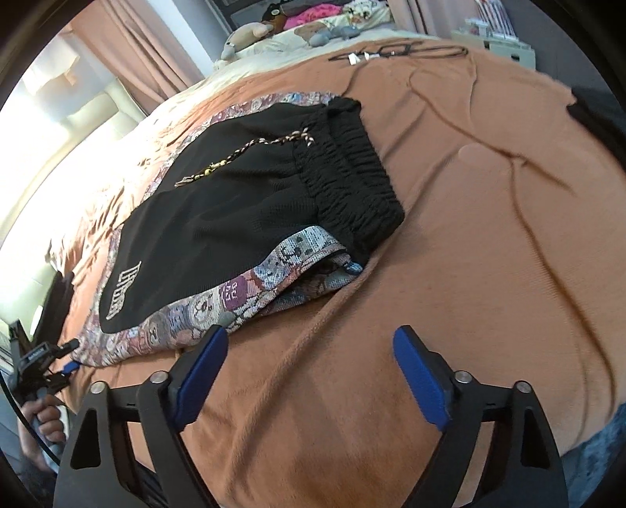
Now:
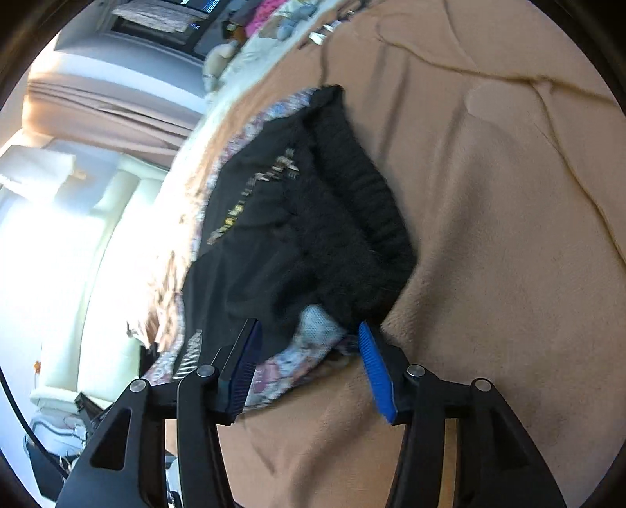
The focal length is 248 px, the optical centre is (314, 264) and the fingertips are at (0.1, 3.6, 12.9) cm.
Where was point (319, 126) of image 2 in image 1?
[336, 121]
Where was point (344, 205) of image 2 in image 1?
[356, 173]
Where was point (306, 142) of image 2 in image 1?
[324, 126]
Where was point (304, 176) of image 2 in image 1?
[320, 146]
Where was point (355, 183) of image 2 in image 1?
[361, 167]
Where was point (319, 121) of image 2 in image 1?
[337, 118]
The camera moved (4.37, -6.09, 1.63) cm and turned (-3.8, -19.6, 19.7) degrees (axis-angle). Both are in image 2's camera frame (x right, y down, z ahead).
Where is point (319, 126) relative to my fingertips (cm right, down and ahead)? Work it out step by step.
In image 1: (336, 121)
Lens distortion: too large to triangulate
Depth ≈ 21.7 cm
Right of the camera ≈ 0.4 cm
Down from the camera ≈ -13.8 cm
Offset = (right, down, depth) - fingertips = (0.4, -13.8, 21.7) - (0.1, 3.6, 12.9) = (0.3, -17.4, 8.8) cm
If I closed now, would that point be between the fingertips? no
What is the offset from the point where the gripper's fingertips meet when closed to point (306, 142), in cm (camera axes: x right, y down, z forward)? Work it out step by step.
In image 1: (324, 126)
Lens distortion: too large to triangulate
Depth ≈ 21.4 cm
Right of the camera ≈ -0.8 cm
Down from the camera ≈ -11.7 cm
Offset = (right, down, depth) - fingertips = (-0.8, -11.7, 21.4) - (0.1, 3.6, 12.9) = (-0.9, -15.3, 8.5) cm
If I closed now, would that point be between the fingertips? no
